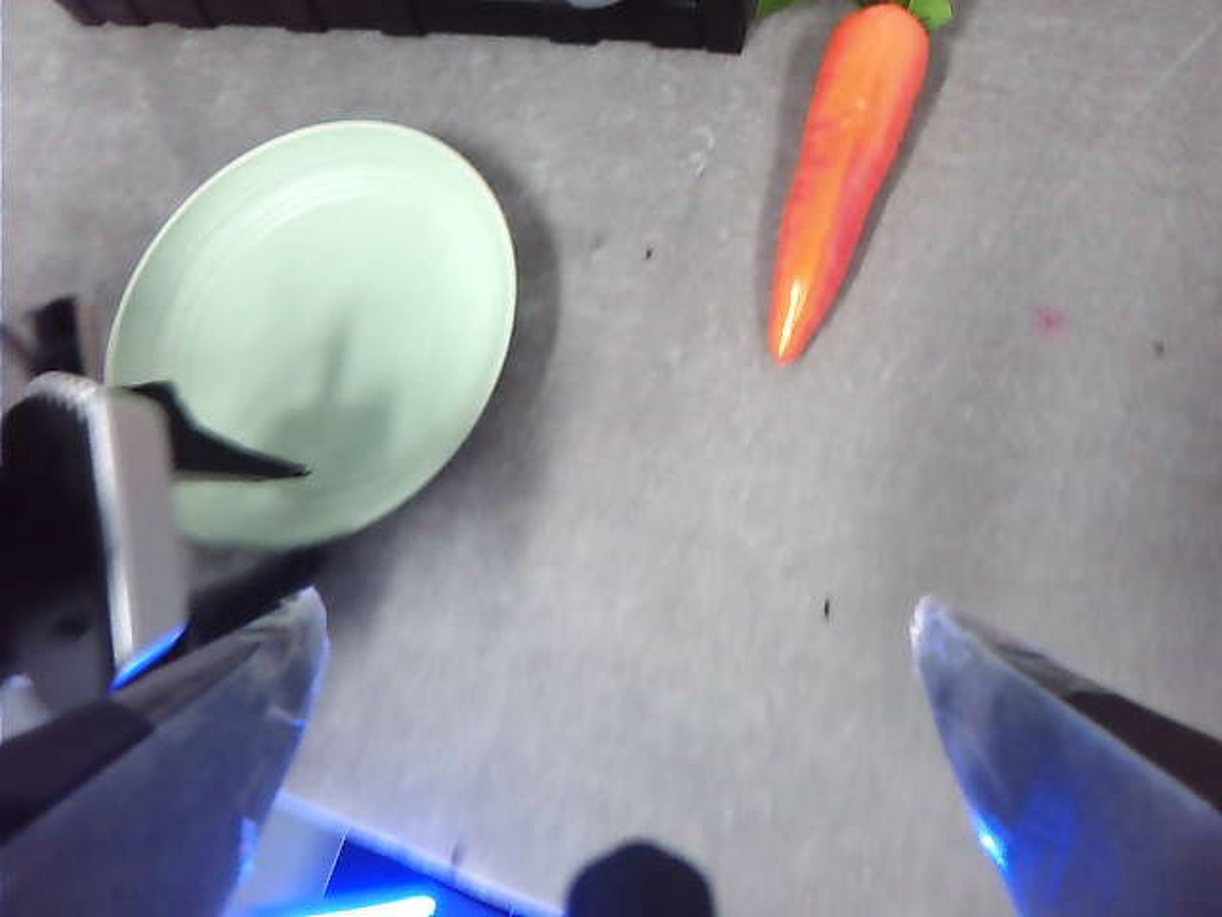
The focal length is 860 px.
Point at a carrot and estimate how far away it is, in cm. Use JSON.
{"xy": [841, 163], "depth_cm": 32.8}
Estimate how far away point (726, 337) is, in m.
0.351
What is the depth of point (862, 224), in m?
0.338
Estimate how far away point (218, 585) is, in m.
0.370
